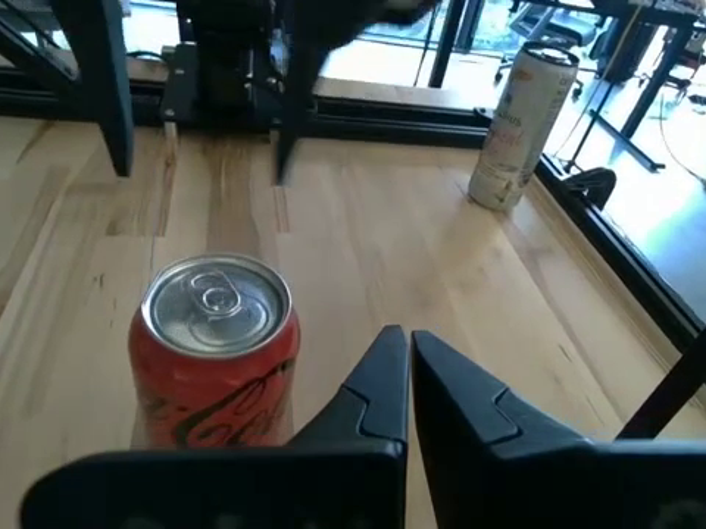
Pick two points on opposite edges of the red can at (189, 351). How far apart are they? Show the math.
Real size: about 6.2 cm
Opposite edges: (130, 351), (297, 351)
Size in pixels = 297 - 130 = 167 px
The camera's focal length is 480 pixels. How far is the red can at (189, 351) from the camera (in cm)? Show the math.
Distance = focal length * real size / size in pixels = 480 * 6.2 / 167 = 17.8 cm
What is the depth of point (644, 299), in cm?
43.3
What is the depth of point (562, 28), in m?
3.271
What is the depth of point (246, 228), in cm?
40.9
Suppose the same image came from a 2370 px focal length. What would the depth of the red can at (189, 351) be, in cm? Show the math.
Distance = focal length * real size / size in pixels = 2370 * 6.2 / 167 = 88.0 cm
